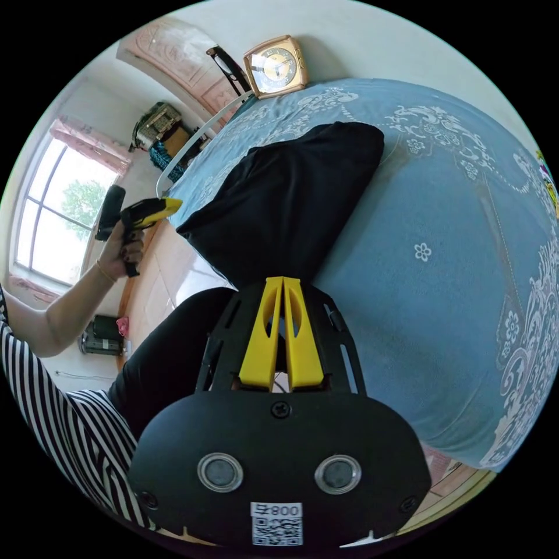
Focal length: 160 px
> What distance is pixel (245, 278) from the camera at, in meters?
It's roughly 0.268 m from the lens.
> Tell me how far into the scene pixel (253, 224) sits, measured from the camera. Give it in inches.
Roughly 11.0 in from the viewpoint.
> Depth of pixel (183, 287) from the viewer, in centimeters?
167.0 cm from the camera.
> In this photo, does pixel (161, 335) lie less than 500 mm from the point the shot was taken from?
yes
